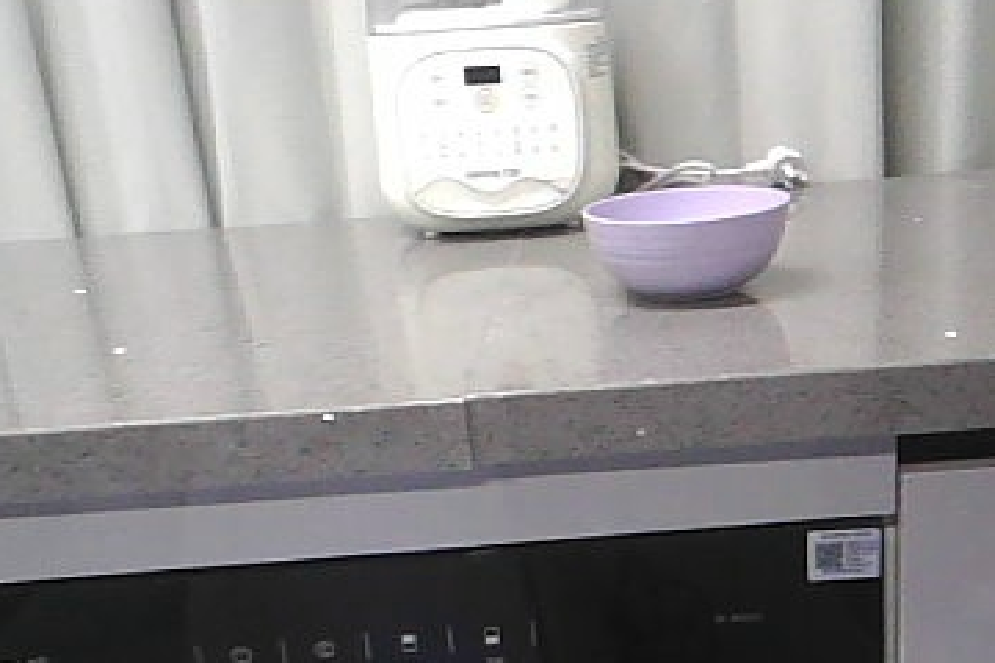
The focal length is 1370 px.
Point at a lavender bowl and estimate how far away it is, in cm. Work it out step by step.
Location: (684, 244)
Opposite edges: (592, 243), (778, 243)
Apparent span = 778 − 592 = 186 px
Real span ≈ 11.6 cm
Distance = focal length × real span / apparent span = 1370 × 11.6 / 186 = 85.4 cm
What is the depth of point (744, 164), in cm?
132.0
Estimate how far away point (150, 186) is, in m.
1.32
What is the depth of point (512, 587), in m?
0.77
